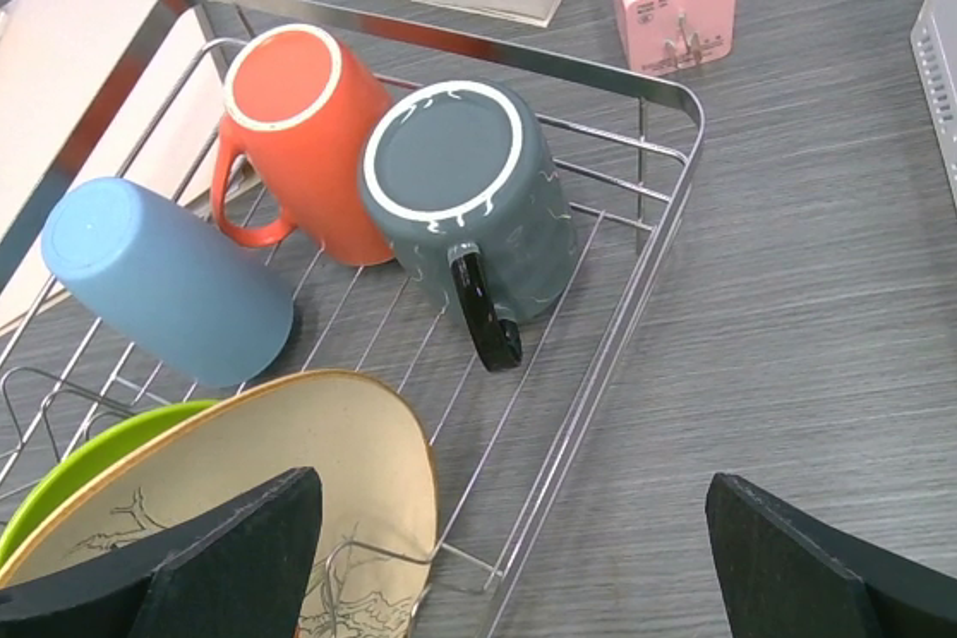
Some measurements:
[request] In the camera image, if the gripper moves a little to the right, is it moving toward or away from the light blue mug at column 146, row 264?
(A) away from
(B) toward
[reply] (A)
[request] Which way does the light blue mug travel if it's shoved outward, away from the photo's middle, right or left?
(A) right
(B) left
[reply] (B)
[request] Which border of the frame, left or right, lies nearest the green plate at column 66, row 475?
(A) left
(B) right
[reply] (A)
